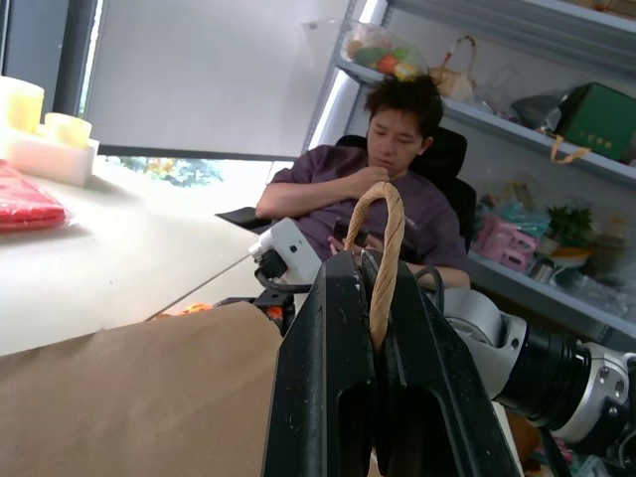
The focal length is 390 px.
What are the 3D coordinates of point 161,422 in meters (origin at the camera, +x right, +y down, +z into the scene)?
(-0.077, 0.090, 0.191)

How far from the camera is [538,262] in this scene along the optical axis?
142.9 centimetres

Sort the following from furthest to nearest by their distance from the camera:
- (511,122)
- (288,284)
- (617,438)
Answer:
(511,122) → (288,284) → (617,438)

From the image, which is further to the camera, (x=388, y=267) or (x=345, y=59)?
(x=345, y=59)

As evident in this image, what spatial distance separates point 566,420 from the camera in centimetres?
24.8

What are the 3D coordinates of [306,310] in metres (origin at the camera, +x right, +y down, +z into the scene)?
(-0.002, 0.013, 0.072)

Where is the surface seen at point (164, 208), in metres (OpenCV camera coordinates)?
(-0.255, -0.051, 0.647)

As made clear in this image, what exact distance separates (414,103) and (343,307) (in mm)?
1027

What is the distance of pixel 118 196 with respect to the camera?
0.620 metres

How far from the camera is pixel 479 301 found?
267 millimetres

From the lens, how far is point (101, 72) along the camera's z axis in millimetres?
853

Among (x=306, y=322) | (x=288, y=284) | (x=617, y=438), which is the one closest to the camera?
(x=306, y=322)

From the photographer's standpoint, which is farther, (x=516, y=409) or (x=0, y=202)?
(x=0, y=202)

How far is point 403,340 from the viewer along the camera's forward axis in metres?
0.062

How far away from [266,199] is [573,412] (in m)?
0.876

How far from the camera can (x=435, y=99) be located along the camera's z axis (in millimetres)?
1016

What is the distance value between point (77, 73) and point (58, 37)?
0.238 ft

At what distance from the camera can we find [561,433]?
253mm

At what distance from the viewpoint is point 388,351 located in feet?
0.204

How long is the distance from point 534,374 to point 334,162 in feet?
2.969

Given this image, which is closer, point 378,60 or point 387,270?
point 387,270

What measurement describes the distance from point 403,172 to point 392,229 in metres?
1.062

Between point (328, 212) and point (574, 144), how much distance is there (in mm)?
871
